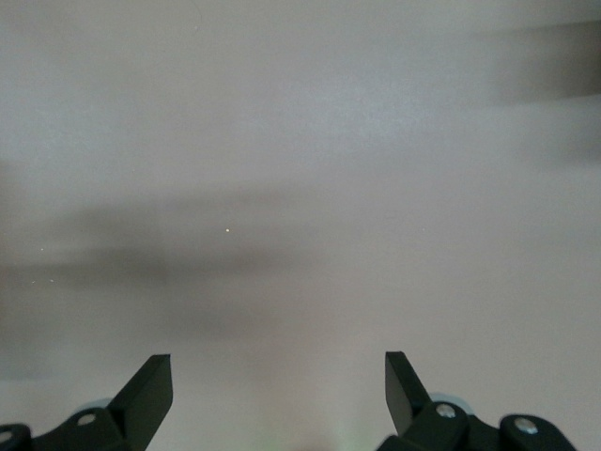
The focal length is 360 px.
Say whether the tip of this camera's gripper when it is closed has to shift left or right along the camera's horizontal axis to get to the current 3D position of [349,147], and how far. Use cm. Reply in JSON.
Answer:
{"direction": "right", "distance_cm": 8.3}

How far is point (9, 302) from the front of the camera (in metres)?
0.634

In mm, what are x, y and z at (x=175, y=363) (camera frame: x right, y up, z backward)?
(-230, -246, -652)

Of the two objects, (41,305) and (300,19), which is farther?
(41,305)

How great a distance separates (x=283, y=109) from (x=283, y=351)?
40.8cm

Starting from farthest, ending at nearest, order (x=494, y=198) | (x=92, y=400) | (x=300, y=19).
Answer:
(x=92, y=400) → (x=494, y=198) → (x=300, y=19)

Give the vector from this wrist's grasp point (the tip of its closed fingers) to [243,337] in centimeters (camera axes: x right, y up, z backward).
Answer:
(-9.3, -13.5, -47.3)

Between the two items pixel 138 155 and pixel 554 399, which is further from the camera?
pixel 554 399

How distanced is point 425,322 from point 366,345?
0.109 meters

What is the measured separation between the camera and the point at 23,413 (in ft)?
2.253

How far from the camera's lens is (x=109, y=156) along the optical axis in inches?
22.51

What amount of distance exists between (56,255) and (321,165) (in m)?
0.472

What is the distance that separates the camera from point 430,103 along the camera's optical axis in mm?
540

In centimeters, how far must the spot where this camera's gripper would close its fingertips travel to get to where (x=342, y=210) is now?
43.2

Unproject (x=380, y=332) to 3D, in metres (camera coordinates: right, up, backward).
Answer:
(0.134, -0.181, -0.626)

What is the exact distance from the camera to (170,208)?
588mm

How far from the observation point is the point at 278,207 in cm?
58.2

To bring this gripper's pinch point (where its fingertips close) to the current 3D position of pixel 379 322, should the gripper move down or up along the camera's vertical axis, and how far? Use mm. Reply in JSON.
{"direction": "down", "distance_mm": 104}

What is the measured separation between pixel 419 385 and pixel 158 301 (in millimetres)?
584

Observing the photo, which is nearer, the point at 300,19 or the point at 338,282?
the point at 300,19

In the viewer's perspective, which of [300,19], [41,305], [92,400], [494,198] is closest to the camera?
[300,19]

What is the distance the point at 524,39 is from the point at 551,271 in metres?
0.361

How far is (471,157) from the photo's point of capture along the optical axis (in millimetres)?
555

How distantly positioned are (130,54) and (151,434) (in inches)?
22.16

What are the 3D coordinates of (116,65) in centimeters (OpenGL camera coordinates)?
(-27.9, 24.3, -54.1)

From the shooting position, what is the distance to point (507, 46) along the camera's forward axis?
0.519 meters

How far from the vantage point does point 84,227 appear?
0.600 m
